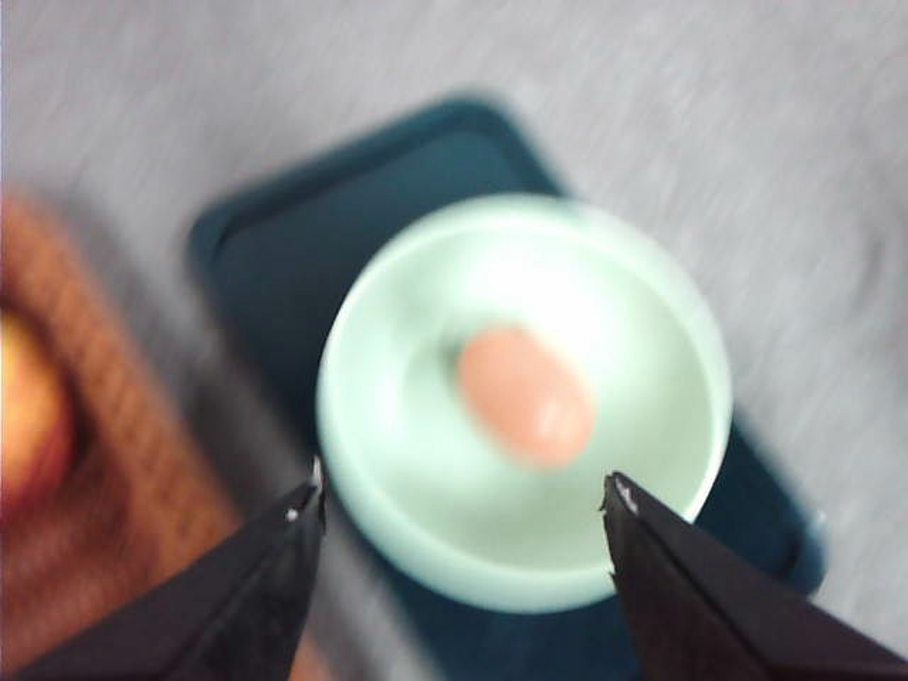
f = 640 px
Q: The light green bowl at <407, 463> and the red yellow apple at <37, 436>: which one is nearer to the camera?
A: the red yellow apple
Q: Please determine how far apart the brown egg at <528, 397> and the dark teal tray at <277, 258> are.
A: 4.9 inches
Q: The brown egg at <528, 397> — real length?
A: 2.5 inches
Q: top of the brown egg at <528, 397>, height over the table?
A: 0.7 inches
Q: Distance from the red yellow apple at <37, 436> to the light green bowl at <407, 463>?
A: 4.7 inches
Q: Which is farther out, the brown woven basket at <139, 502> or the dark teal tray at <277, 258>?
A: the dark teal tray
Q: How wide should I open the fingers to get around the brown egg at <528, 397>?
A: 1.7 inches
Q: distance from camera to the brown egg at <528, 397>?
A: 10.5 inches
